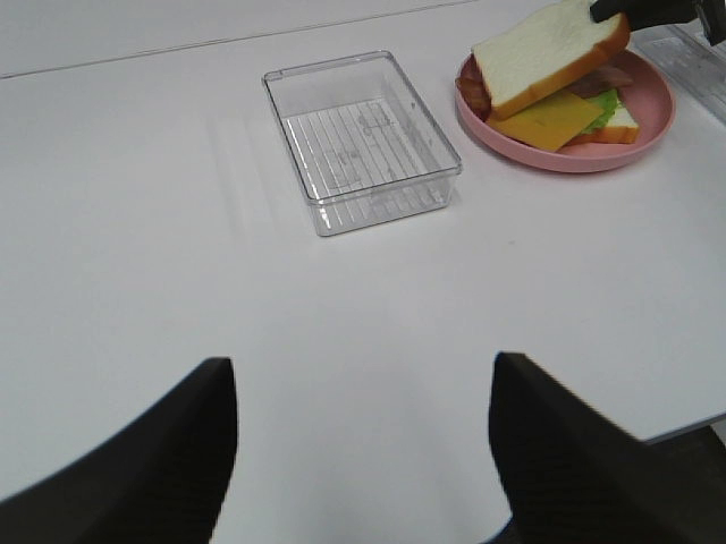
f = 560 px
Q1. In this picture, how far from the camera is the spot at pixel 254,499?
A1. Approximately 33.9 centimetres

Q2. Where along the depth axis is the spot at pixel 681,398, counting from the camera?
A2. Approximately 37.8 centimetres

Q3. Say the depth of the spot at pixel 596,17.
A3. Approximately 49.0 centimetres

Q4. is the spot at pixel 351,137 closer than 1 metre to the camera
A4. Yes

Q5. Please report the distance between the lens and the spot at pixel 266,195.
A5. Approximately 50.9 centimetres

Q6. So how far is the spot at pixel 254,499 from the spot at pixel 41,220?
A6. Approximately 31.5 centimetres

